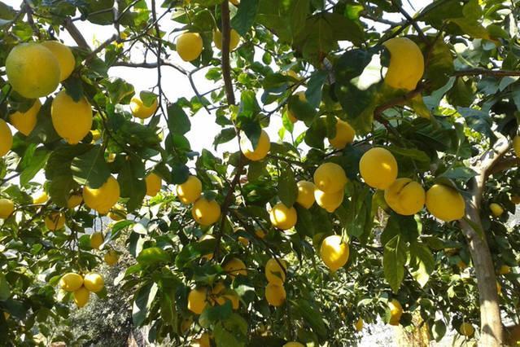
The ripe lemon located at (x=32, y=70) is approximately 67 mm in width.
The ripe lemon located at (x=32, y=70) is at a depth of 915 mm.
